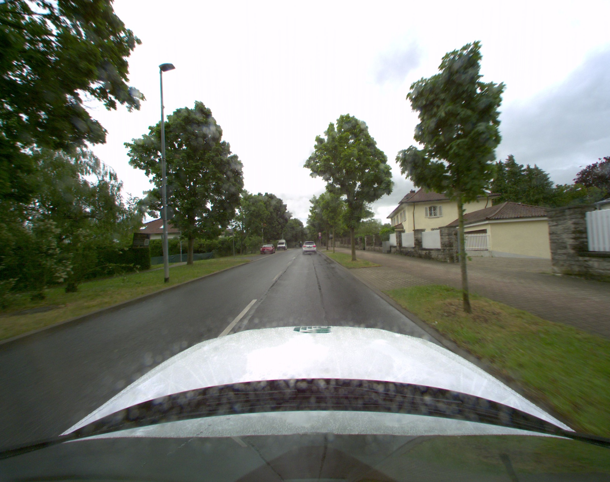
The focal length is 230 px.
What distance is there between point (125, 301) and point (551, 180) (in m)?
62.8

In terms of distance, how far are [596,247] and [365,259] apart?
1018 cm

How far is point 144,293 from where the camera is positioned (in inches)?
258

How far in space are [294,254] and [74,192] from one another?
60.8 feet

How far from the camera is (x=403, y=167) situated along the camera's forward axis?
475cm

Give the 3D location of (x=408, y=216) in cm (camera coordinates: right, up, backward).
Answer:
(1415, 320, -3250)

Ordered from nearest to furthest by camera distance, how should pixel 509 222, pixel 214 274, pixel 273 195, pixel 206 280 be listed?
pixel 206 280 < pixel 214 274 < pixel 509 222 < pixel 273 195

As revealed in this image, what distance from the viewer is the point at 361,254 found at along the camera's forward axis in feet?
66.2

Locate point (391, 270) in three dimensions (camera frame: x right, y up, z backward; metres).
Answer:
(3.58, -1.32, -9.88)

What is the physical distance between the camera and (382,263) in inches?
496

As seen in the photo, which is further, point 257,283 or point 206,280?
point 206,280

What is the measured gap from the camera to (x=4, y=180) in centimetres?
420

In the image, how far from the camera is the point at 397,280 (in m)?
7.61

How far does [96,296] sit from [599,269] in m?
13.4

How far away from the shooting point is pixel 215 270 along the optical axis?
1174 cm

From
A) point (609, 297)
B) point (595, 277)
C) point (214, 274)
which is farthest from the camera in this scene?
point (214, 274)

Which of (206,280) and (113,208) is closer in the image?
(206,280)

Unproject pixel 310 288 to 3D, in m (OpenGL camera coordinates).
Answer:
(0.04, -1.51, -7.21)

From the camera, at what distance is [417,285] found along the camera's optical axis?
6.33m

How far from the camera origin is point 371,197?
46.8 feet

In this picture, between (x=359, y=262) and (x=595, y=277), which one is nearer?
(x=595, y=277)

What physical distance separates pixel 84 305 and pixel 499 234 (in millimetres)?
26448

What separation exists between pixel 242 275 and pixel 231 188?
9.47m
